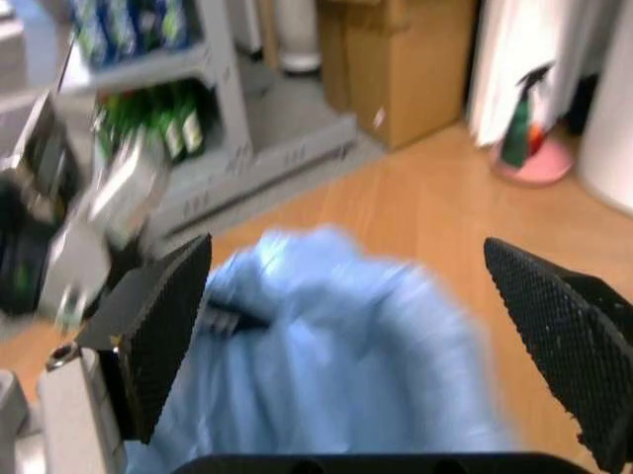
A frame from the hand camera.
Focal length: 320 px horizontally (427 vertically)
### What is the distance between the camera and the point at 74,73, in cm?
~75.4 cm

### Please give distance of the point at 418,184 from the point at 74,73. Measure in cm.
~95.4 cm

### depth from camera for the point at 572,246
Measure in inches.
~29.7 in

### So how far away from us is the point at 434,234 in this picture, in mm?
~837 mm

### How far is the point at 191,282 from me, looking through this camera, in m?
~0.098 m

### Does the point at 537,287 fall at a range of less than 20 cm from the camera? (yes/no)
yes

